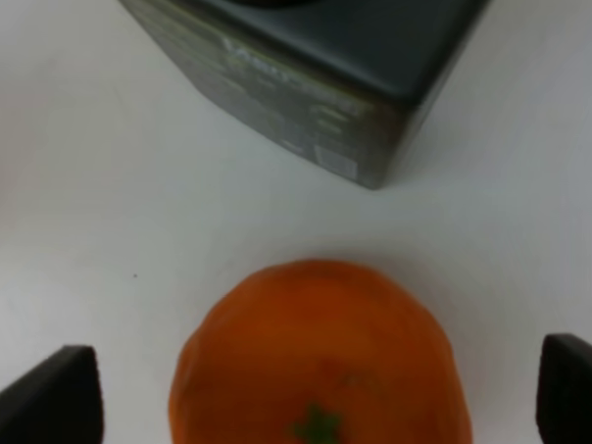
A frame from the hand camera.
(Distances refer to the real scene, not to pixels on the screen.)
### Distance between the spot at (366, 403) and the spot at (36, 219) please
12.4 cm

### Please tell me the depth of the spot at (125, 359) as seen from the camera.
18.6 cm

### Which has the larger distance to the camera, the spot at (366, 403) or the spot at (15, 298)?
the spot at (15, 298)

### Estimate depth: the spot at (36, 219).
19.3 cm

